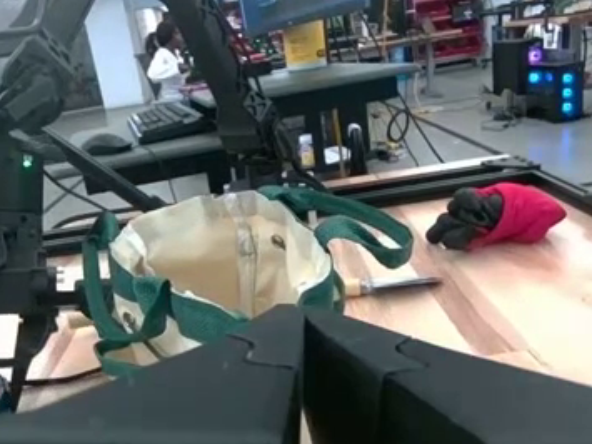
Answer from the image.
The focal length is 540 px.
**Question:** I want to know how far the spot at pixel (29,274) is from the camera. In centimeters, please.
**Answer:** Somewhere near 38.2 cm.

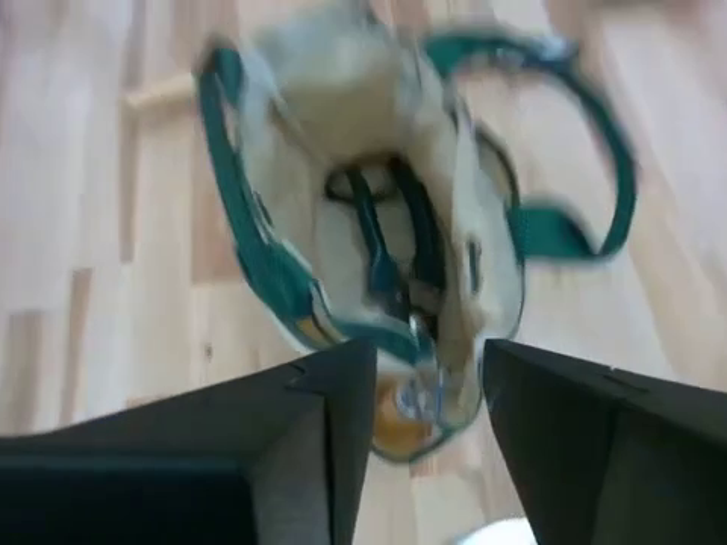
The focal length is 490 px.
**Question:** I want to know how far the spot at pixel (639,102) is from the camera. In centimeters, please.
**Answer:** Somewhere near 38.1 cm.

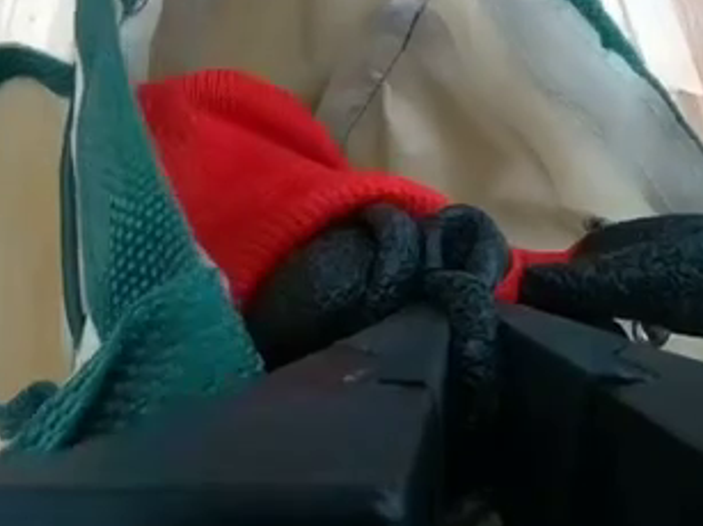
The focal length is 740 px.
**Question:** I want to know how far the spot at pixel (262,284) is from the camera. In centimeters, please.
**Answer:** Somewhere near 12.0 cm.

